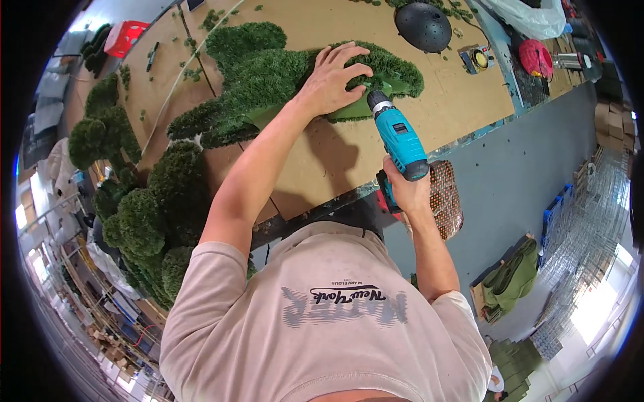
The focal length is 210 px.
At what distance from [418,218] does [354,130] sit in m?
0.383

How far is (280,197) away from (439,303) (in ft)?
1.829

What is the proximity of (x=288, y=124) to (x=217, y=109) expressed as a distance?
0.172m

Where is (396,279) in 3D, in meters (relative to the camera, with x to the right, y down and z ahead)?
(0.112, 0.133, 0.324)

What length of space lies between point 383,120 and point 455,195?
84.1 centimetres

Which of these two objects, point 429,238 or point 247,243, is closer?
point 247,243

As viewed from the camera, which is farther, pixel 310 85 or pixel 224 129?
pixel 224 129

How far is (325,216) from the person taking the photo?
69.2cm

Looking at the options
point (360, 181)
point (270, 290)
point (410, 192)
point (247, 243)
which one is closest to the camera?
point (270, 290)

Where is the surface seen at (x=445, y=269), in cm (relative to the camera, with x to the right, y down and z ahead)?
(21.5, 12.9, 33.3)

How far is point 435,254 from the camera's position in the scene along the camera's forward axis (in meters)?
0.341

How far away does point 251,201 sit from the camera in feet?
0.995

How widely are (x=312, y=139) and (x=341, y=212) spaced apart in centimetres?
25.8

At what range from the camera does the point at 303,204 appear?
27.19 inches

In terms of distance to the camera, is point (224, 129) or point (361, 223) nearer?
point (224, 129)

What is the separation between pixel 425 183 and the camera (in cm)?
31.1

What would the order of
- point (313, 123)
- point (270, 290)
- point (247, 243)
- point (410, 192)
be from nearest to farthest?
point (270, 290) → point (247, 243) → point (410, 192) → point (313, 123)

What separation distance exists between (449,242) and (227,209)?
6.971 ft

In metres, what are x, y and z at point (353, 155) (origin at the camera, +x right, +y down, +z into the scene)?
(0.068, -0.147, 0.638)

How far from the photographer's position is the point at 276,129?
0.318 m

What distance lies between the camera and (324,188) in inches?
26.42

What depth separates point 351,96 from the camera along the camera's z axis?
338 mm

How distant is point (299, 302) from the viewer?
0.240 metres
